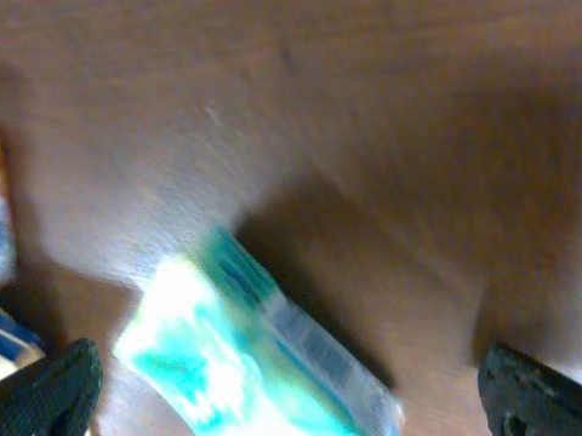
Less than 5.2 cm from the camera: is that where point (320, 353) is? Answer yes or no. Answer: no
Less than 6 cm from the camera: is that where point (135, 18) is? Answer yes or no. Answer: no
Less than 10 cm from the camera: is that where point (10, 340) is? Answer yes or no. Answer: no
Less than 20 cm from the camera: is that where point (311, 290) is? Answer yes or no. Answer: yes
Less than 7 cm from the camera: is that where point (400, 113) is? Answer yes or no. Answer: no
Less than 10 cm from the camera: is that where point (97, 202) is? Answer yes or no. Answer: no
